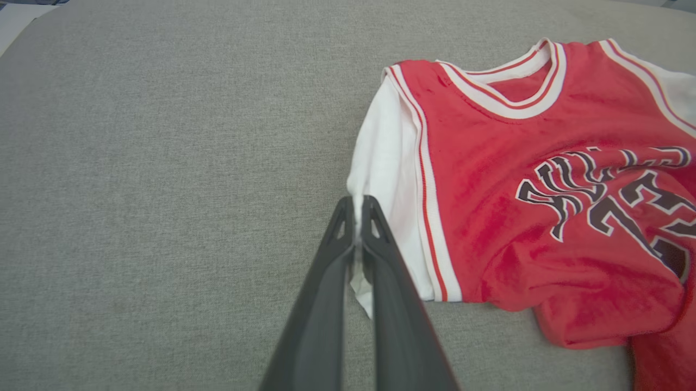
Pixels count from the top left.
1. What distance is there between pixel (570, 36) and pixel (124, 106), in metres?
approximately 0.475 m
2. What distance is there between pixel (342, 250) and pixel (304, 82), in metres?
approximately 0.196 m
3. What distance is there between pixel (123, 108) and pixel (333, 296), in metres?
approximately 0.256 m
4. Looking at this photo, what's the depth of pixel (333, 296), in metres?
approximately 0.066 m
5. Depth of pixel (570, 36) from the viewer, in metres?
approximately 0.302 m
